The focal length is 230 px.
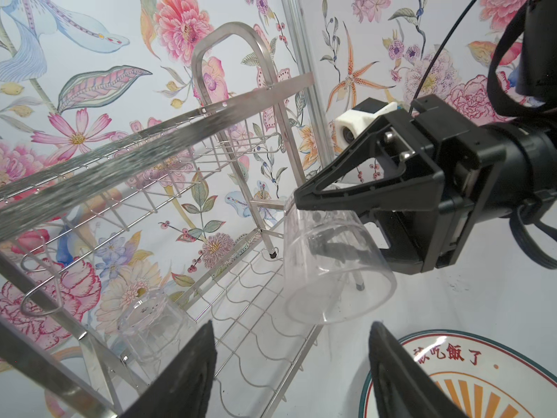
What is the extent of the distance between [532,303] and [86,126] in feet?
2.389

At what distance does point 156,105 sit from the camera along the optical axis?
1.615 ft

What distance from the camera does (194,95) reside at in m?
0.538

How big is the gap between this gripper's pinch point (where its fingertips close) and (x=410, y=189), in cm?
8.7

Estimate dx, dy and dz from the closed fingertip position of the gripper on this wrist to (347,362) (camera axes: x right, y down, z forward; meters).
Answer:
(0.092, 0.148, 0.228)

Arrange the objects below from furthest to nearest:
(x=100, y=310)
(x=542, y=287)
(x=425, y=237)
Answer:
(x=100, y=310) → (x=542, y=287) → (x=425, y=237)

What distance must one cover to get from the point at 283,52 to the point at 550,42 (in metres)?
0.664

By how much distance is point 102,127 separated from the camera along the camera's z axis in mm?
441

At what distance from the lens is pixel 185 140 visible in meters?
0.161

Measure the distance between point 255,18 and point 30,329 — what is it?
754 millimetres

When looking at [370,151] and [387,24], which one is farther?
[387,24]

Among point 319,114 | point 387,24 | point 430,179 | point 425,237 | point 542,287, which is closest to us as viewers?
point 430,179

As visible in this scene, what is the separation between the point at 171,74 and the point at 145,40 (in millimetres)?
65

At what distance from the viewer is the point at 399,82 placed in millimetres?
564

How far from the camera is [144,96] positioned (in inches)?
18.71

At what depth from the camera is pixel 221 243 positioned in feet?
2.063

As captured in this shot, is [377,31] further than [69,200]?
Yes

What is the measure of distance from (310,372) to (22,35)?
2.036ft

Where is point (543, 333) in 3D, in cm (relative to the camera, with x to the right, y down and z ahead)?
(31.9, 14.0, 26.6)

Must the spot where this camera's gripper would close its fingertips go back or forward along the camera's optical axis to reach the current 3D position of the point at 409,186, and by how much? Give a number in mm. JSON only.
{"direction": "forward", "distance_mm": 18}

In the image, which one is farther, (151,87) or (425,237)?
(151,87)

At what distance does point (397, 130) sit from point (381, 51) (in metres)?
0.562

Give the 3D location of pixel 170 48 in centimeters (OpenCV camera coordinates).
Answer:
(-22.1, -30.9, 49.1)

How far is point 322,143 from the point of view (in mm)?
800

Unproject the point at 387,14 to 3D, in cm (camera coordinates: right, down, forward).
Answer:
(25.2, -41.6, 51.1)

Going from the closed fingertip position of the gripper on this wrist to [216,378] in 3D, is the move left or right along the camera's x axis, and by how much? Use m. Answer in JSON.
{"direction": "left", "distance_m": 0.099}

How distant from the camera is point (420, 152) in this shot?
0.388ft
